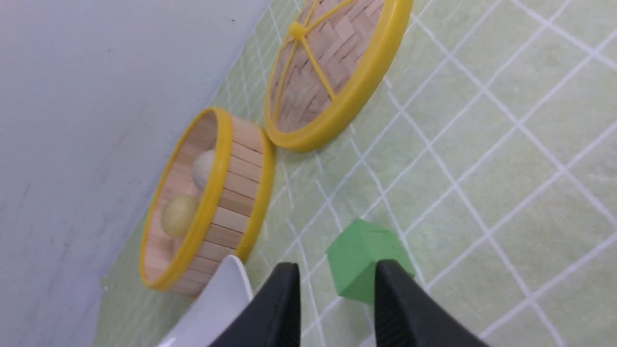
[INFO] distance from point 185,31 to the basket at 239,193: 38.0 cm
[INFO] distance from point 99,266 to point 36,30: 40.9 cm
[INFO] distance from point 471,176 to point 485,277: 5.3 cm
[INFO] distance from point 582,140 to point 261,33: 48.8 cm
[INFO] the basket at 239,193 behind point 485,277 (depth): 16.7 cm
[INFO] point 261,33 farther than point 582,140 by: 41.5 cm
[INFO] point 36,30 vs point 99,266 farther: point 99,266
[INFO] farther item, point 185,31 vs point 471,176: point 185,31
